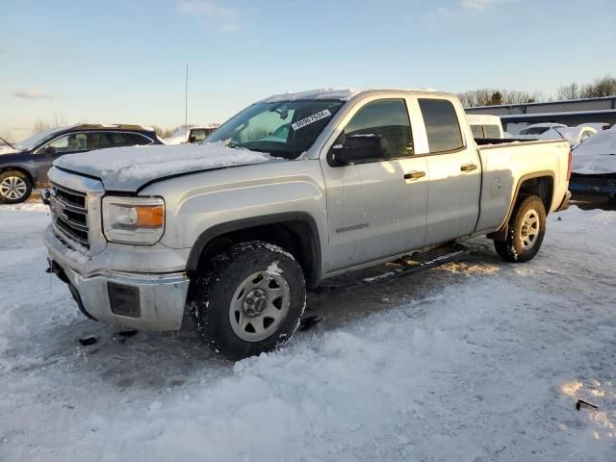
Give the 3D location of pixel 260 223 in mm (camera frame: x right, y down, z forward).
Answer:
(-320, -49, 3305)

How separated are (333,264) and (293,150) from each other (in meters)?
0.92

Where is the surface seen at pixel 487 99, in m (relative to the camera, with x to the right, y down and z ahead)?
(25.32, -18.53, 69.31)

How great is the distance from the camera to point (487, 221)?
5.15m

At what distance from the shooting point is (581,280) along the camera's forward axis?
520 cm

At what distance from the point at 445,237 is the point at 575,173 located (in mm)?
6522

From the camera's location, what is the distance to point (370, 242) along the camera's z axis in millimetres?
3992

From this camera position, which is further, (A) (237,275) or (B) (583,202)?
(B) (583,202)

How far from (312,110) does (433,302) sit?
6.73ft

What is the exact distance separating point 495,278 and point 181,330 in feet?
10.8

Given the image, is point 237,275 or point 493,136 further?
point 493,136

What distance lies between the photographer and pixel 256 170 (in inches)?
130

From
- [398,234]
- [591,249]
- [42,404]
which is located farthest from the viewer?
[591,249]

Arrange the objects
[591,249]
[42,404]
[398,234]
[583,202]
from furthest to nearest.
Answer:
[583,202] > [591,249] > [398,234] > [42,404]

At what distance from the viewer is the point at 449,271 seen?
217 inches

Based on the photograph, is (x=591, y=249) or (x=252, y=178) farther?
(x=591, y=249)

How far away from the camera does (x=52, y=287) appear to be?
4.80 m

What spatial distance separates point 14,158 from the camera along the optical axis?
11.0 metres

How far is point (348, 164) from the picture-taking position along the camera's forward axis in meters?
3.74

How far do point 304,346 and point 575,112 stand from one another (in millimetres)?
41834

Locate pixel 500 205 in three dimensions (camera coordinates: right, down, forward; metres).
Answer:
(2.05, -0.27, 5.21)

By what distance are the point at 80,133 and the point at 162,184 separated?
9815mm

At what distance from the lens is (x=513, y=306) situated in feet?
14.6
